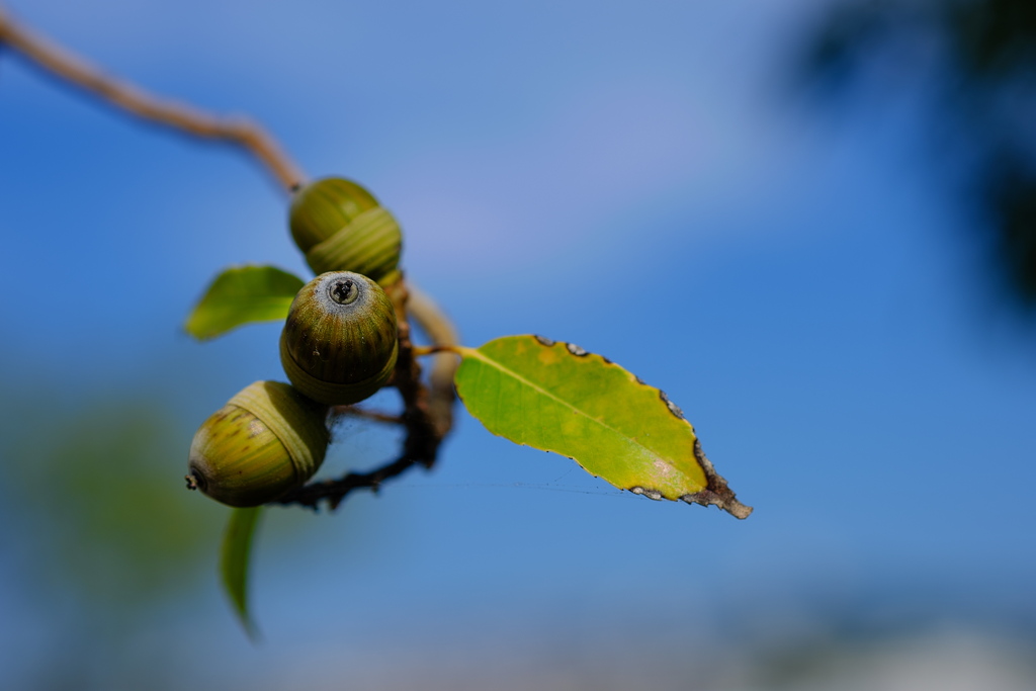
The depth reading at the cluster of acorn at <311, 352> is 12.7 centimetres.
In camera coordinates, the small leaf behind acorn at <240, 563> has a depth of 17.7 centimetres.
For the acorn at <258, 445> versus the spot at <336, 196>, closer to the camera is the acorn at <258, 445>.
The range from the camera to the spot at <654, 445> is 13.0 centimetres.
